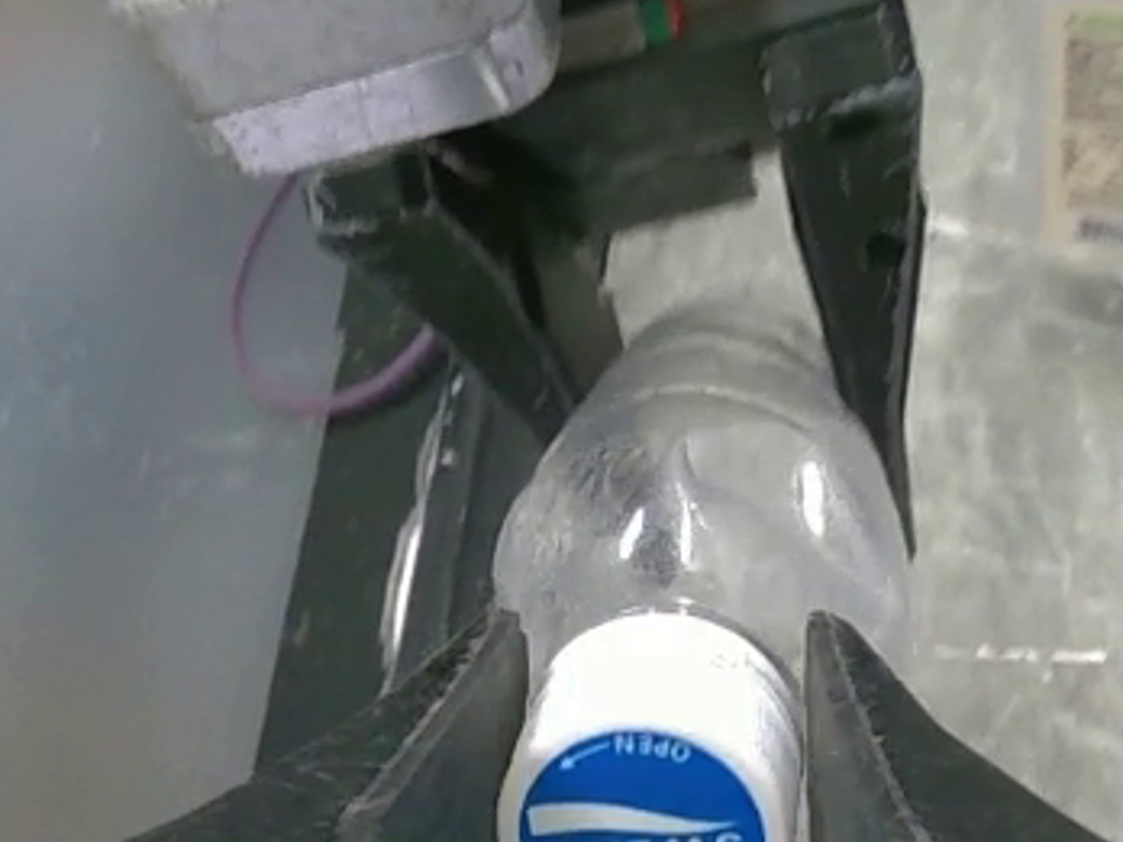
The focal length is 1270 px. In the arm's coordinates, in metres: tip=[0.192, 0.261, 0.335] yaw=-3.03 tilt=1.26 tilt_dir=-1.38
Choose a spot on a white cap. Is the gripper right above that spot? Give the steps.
White cap: pixel (659, 772)
Spot straight below the gripper: (663, 651)
Error right in the image ≈ 0.005 m
Error up in the image ≈ -0.018 m
Image right, in the arm's axes = (cos(yaw), sin(yaw)) = (cos(-3.03), sin(-3.03)) = (-0.994, -0.111)
Image up, in the arm's axes = (-sin(yaw), cos(yaw)) = (0.111, -0.994)
Move = error right × image right + error up × image up = 0.005 × (-0.994, -0.111) + (-0.018) × (0.111, -0.994) = (-0.007, 0.017) m
New position = tip + move = (0.192, 0.261) + (-0.007, 0.017) = (0.185, 0.278) m
Length of the move = √((-0.007)² + 0.017²) = 0.018 m
Lined up (within 0.02 m)? 0.018 < 0.02, so yes
